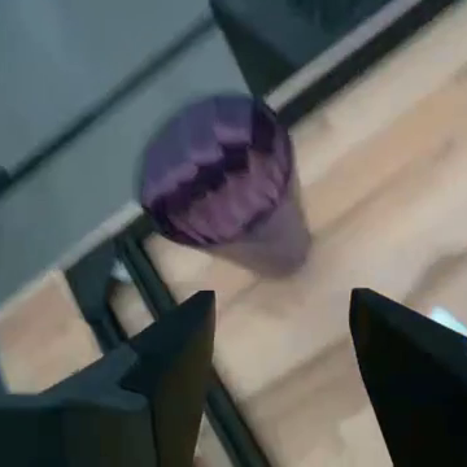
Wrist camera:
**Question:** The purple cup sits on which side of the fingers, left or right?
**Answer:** left

